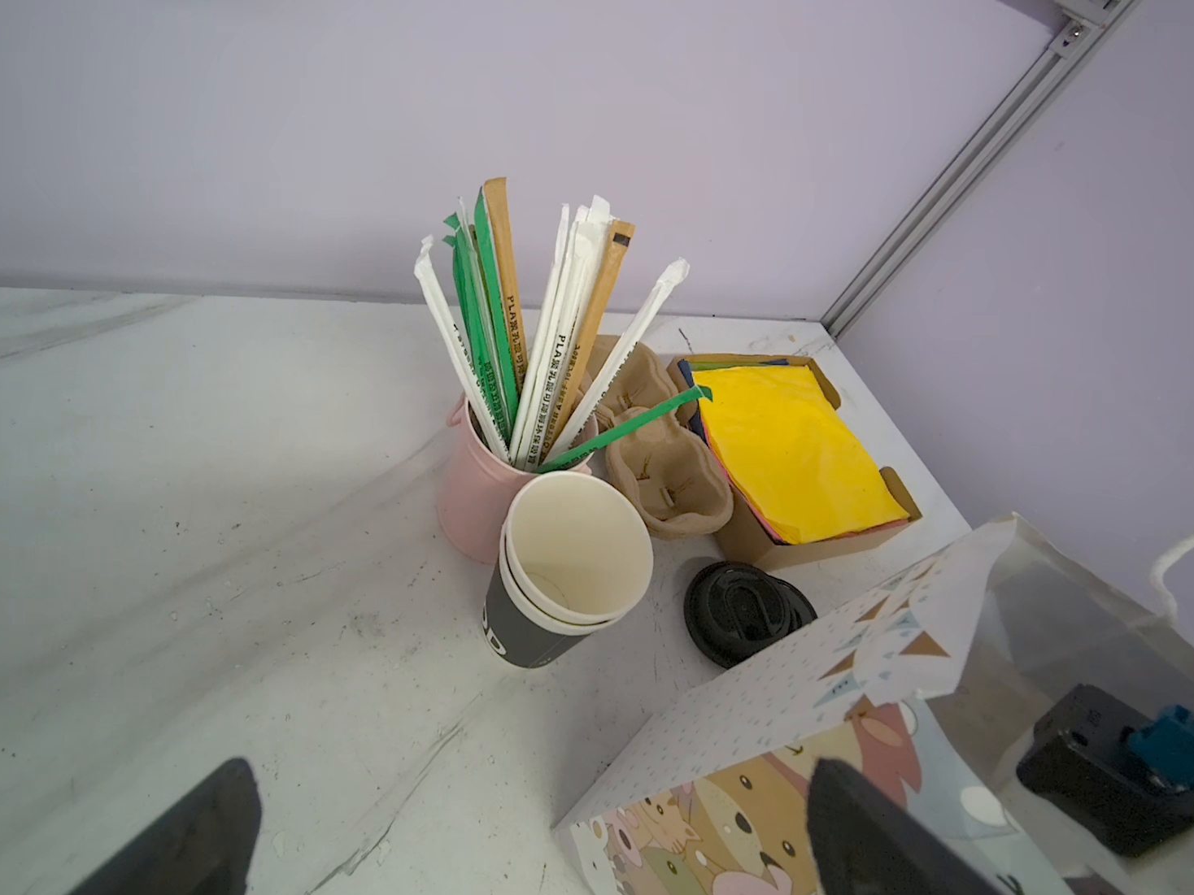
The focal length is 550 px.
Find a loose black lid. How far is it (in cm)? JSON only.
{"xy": [747, 611], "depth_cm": 44.5}
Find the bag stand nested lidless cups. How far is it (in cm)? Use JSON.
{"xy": [568, 565], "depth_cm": 38.0}
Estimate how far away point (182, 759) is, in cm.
30.3
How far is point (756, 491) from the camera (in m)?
0.492
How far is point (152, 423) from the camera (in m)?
0.403
